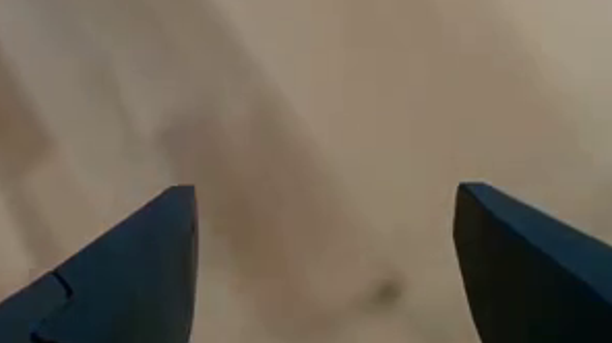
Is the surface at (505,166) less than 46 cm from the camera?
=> Yes
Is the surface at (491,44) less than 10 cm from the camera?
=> No
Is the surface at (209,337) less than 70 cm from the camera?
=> Yes
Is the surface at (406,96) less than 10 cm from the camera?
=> No
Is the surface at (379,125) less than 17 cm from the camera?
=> No
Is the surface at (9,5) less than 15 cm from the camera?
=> No
